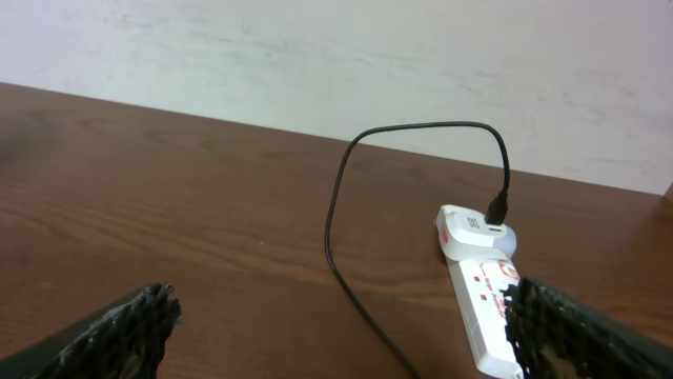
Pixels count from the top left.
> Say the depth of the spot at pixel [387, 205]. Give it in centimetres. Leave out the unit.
44.4
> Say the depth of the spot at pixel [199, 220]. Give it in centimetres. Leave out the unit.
37.4
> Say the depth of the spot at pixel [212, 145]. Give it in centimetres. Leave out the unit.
52.9
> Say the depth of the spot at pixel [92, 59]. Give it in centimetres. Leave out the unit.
58.6
